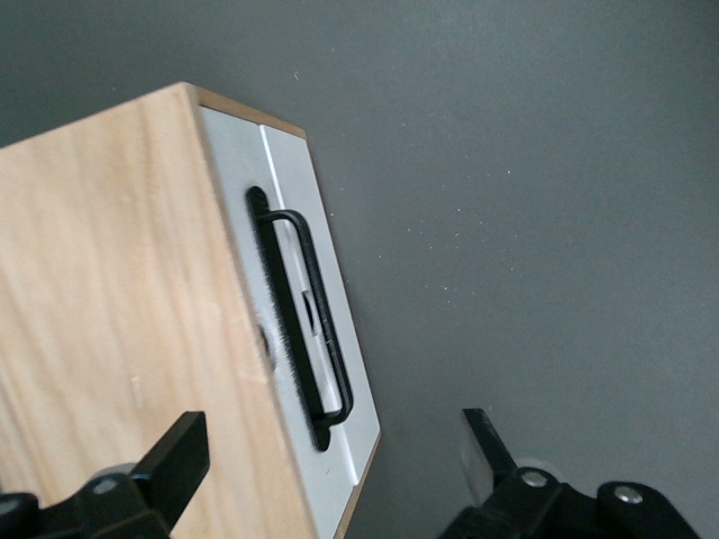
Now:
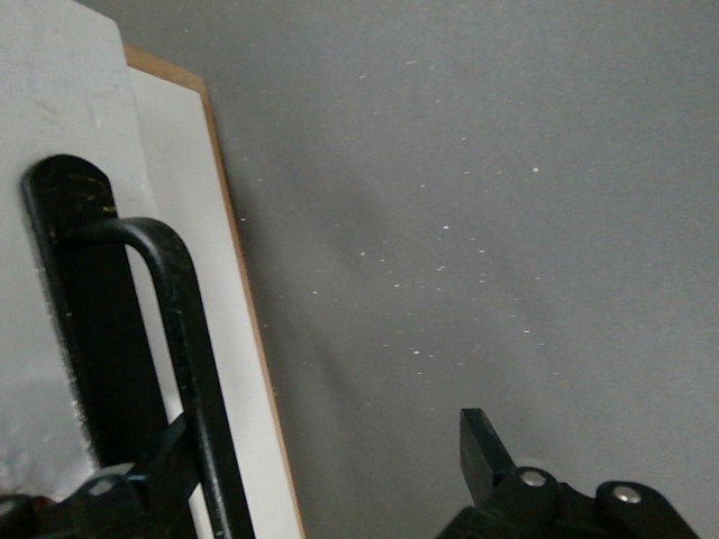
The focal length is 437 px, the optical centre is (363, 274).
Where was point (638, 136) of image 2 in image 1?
[568, 150]
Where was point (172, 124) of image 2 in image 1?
[298, 160]
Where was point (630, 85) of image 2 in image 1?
[561, 122]
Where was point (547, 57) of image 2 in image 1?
[512, 108]
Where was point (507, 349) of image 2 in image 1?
[503, 284]
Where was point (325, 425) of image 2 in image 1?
[389, 346]
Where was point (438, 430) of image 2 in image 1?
[464, 342]
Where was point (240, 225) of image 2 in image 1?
[329, 220]
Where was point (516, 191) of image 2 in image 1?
[500, 187]
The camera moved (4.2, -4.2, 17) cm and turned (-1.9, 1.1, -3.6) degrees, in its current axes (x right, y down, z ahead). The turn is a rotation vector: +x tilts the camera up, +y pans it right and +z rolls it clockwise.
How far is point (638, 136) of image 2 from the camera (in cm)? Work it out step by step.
In image 1: (568, 150)
Lens distortion: small
With the camera's turn undone = (568, 150) rotated by (1.9, -1.1, 3.6) degrees = (568, 148)
Shift in x = 568 − 638 = -70 px
Pixels from centre = 568 − 363 = 205 px
Depth = (focal length × move right − pixels from centre × move ahead) / shift = (437 × 4.2 − 205 × 17) / (-70) = (1835.4 − 3485) / (-70) = -1649.6 / (-70) = 23.6 cm
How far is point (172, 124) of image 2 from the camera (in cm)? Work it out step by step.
In image 1: (298, 160)
Lens distortion: small
With the camera's turn undone = (298, 160) rotated by (1.9, -1.1, 3.6) degrees = (297, 140)
Shift in x = 297 − 172 = 125 px
Pixels from centre = 297 − 363 = -66 px
Depth = (focal length × move right − pixels from centre × move ahead) / shift = (437 × 4.2 − (-66) × 17) / 125 = (1835.4 − (-1122)) / 125 = 2957.4 / 125 = 23.7 cm
